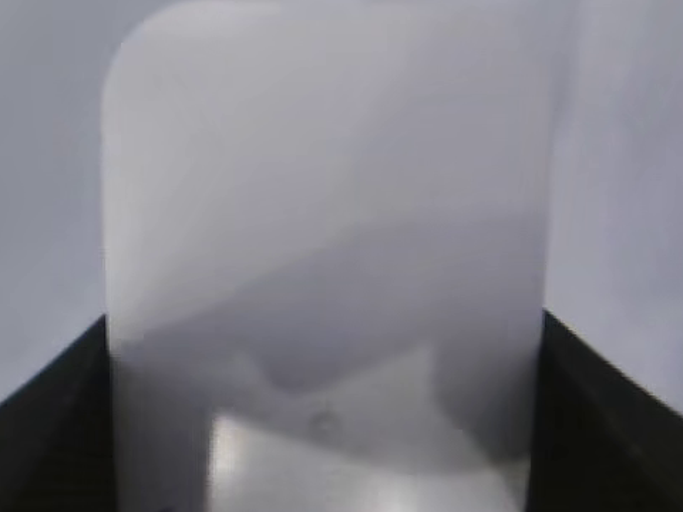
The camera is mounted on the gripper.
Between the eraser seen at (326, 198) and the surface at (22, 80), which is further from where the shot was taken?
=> From the camera's viewpoint, the farther of the surface at (22, 80) and the eraser seen at (326, 198) is the surface at (22, 80).
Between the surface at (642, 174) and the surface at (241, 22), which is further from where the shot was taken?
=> From the camera's viewpoint, the farther of the surface at (241, 22) and the surface at (642, 174) is the surface at (642, 174).
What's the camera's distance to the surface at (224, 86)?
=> The surface at (224, 86) is at a depth of 9.0 cm.
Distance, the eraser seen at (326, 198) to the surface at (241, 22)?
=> The direct distance between the eraser seen at (326, 198) and the surface at (241, 22) works out to 2.6 cm.
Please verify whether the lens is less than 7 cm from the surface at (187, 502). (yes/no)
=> no
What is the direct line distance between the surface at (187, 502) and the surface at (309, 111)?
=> The surface at (187, 502) and the surface at (309, 111) sit about 6.0 cm from each other.
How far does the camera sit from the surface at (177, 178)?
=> The depth of the surface at (177, 178) is 9.2 cm.
